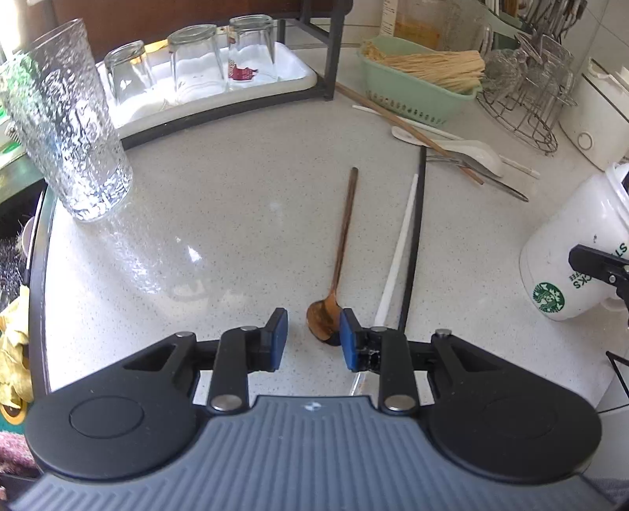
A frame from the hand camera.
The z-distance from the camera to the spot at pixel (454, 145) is 27.9 centimeters.
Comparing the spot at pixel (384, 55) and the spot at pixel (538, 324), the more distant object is the spot at pixel (384, 55).
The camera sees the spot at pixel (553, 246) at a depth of 17.0 centimeters.
